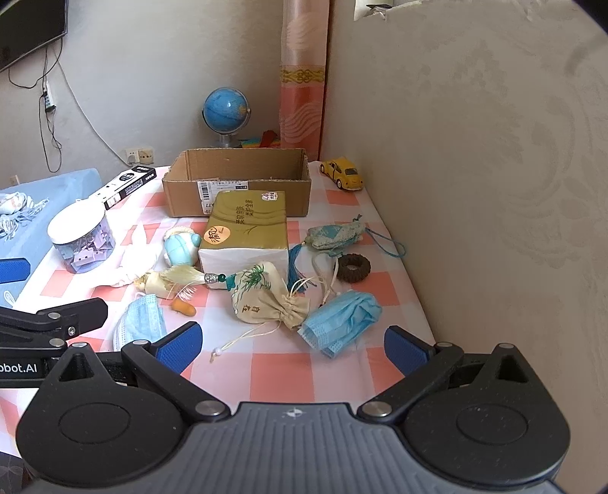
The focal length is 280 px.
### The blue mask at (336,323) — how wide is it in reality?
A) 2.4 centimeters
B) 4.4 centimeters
B

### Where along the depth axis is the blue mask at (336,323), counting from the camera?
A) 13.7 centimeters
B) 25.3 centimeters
B

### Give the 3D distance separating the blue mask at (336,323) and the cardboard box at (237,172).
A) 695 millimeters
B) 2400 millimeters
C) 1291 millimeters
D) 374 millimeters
D

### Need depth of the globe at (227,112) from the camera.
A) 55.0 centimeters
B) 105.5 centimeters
B

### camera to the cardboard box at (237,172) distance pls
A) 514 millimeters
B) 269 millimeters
A

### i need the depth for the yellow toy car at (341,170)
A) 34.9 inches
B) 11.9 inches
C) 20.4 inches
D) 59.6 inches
C

